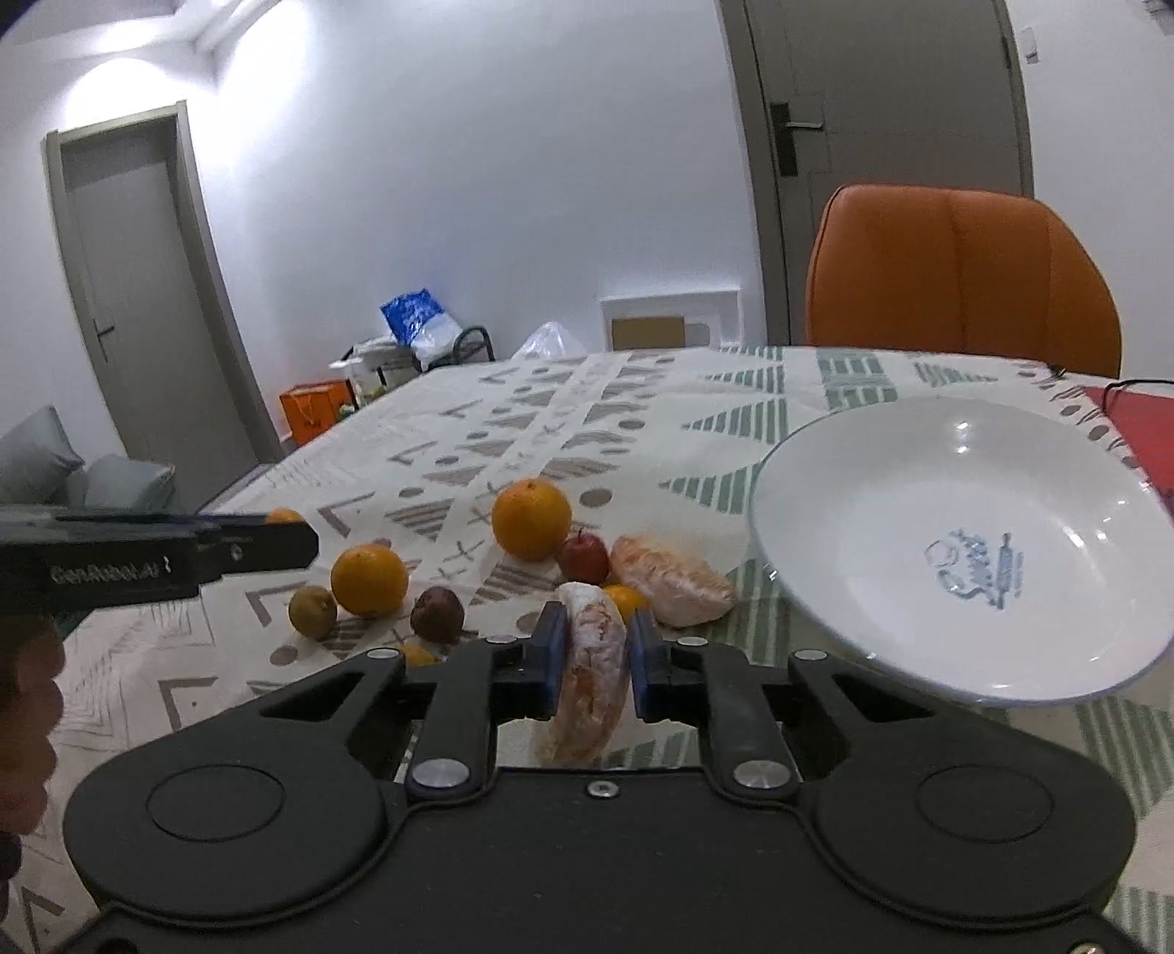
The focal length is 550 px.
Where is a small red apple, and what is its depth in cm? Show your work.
Pixel: (585, 558)
Endpoints: (556, 553), (610, 560)
Span in the image = √((610 - 556)² + (560 - 553)²) = 54 px
Real span ≈ 2.6 cm
Distance from the camera = focal length × real span / span in the image = 550 × 2.6 / 54 = 26.5 cm
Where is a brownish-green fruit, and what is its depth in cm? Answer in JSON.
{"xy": [312, 611], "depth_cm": 23.9}
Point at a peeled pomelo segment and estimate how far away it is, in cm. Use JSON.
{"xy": [591, 671], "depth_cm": 11.8}
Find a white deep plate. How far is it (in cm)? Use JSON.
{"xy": [960, 542], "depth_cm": 21.6}
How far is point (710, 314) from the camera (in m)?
1.639
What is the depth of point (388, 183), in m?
1.773
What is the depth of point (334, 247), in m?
1.997
